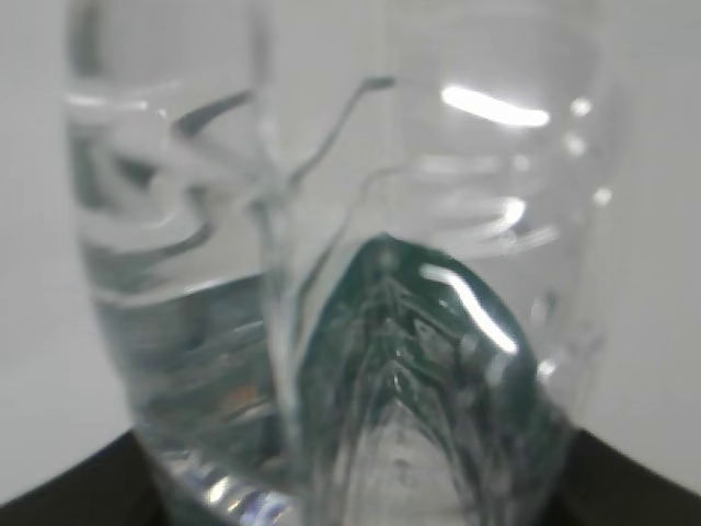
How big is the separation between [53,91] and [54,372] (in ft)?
0.486

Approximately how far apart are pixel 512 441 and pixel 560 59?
0.325m

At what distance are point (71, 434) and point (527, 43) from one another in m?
0.363

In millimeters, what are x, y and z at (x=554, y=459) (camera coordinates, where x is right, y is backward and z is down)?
(27, -74, 29)

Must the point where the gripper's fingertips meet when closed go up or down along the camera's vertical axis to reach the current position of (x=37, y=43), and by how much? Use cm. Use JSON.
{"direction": "up", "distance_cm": 12.5}

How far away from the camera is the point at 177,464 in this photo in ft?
0.248

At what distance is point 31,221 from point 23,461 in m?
0.121

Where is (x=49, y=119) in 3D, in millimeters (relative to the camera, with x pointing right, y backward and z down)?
(-157, -280, -64)

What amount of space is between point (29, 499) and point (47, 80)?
10.60 inches

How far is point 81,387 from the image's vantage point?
0.311 metres

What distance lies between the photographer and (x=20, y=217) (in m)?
0.266

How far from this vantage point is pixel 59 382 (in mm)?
295

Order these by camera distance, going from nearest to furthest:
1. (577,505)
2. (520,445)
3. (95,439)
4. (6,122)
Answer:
(577,505) < (520,445) < (6,122) < (95,439)

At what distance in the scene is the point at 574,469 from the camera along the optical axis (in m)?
0.070

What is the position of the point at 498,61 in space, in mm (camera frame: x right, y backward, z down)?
(94, -349, -117)

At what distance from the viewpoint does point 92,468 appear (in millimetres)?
71

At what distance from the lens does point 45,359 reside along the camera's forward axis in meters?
0.285

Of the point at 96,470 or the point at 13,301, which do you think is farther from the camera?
the point at 13,301

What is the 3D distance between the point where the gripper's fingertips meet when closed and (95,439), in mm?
270

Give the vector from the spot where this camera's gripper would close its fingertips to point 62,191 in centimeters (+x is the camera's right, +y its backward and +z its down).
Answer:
(-15.4, -16.8, -5.3)

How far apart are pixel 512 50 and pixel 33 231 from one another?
11.79 inches

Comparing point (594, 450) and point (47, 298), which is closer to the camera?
point (594, 450)

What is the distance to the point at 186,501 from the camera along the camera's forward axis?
0.247 ft

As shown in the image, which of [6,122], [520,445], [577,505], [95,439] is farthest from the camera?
[95,439]

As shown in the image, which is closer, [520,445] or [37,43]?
[520,445]

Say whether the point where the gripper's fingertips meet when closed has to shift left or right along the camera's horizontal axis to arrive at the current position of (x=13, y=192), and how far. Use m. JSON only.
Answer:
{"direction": "left", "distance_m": 0.163}

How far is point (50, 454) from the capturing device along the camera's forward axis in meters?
0.291
